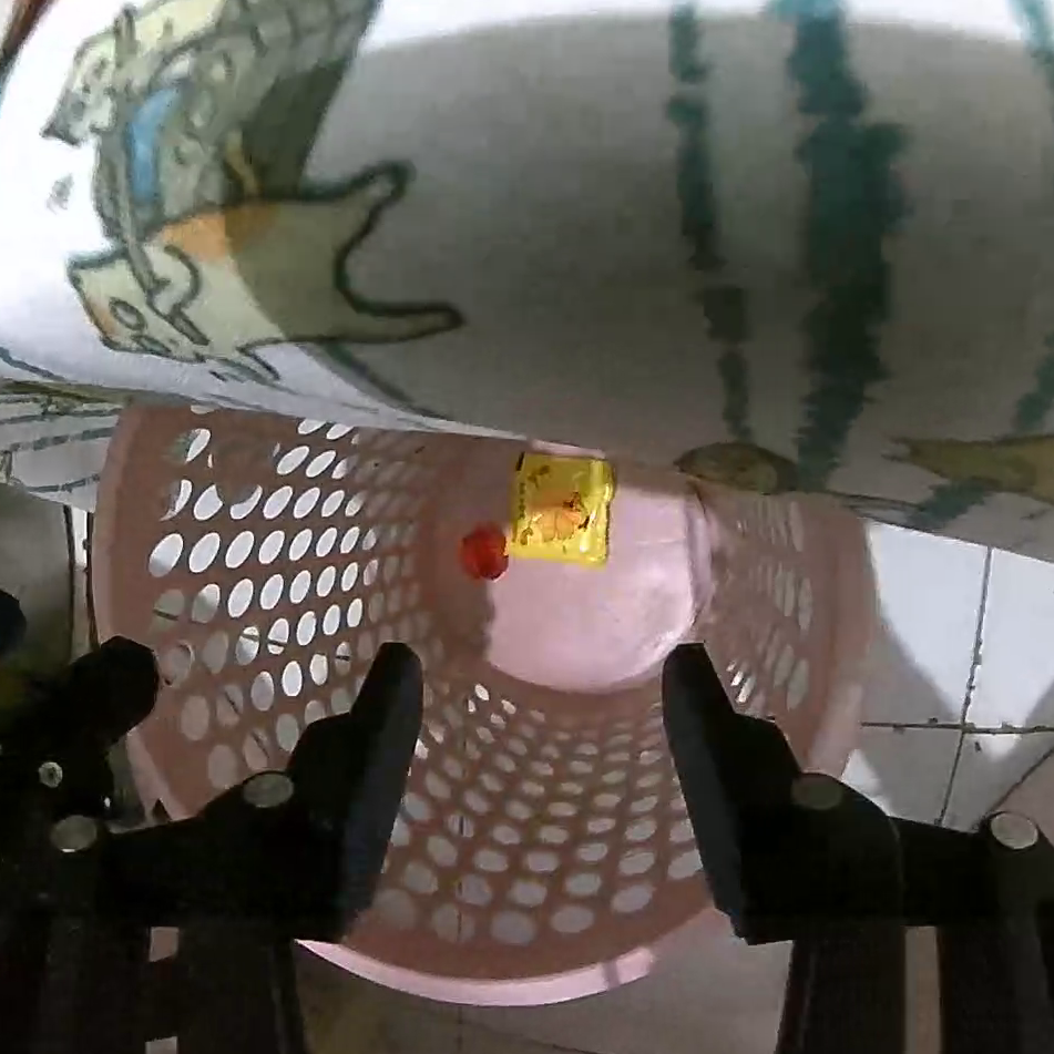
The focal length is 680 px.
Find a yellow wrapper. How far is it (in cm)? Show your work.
Position in the image: (559, 495)
Edge pixels: (512, 504), (609, 514)
Size in the image = sqrt((609 - 512)^2 + (514 - 504)^2) = 98 px
Real size: about 5.2 cm
Distance = focal length * real size / size in the image = 680 * 5.2 / 98 = 36.1 cm
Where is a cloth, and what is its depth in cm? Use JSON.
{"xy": [941, 135], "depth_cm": 3.4}
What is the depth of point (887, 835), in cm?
6.7
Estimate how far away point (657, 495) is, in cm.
35.6
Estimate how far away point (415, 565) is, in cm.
38.1
